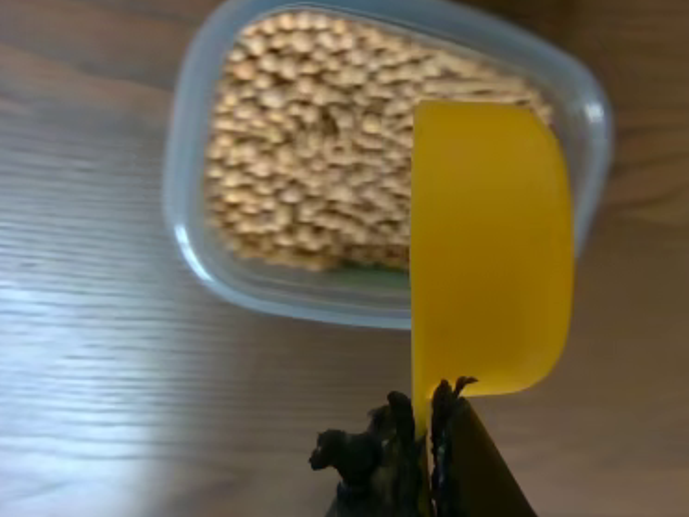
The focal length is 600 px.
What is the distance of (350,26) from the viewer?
204 millimetres

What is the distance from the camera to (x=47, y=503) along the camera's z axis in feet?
1.041

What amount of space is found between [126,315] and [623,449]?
1.086 ft

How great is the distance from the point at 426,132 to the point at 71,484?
286 mm

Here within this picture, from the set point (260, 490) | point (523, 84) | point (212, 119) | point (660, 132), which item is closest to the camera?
point (212, 119)

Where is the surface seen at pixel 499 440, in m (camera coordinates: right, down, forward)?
(0.097, 0.113, 0.371)

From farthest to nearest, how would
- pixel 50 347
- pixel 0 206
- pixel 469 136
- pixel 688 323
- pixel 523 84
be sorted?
pixel 688 323, pixel 50 347, pixel 0 206, pixel 523 84, pixel 469 136

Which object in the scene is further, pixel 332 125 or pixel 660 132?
pixel 660 132

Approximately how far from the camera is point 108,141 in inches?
10.08

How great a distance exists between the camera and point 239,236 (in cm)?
22.6

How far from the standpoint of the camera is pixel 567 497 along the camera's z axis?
40.8 cm

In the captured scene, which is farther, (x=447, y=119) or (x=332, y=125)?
(x=332, y=125)

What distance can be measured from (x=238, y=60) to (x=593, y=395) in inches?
12.01

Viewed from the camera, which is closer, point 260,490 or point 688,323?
point 260,490

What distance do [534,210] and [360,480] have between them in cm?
5.8

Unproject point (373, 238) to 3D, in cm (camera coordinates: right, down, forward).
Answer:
(1.2, -0.8, 23.5)

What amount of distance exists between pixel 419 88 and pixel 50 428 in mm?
234

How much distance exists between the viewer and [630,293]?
0.350 meters

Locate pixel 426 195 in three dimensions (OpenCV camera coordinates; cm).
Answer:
(1.5, -1.1, 10.5)

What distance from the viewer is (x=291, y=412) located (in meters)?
0.329

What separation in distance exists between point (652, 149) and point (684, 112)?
26 mm

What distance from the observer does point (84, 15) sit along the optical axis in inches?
9.29

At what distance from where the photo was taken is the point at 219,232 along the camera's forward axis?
0.222 metres
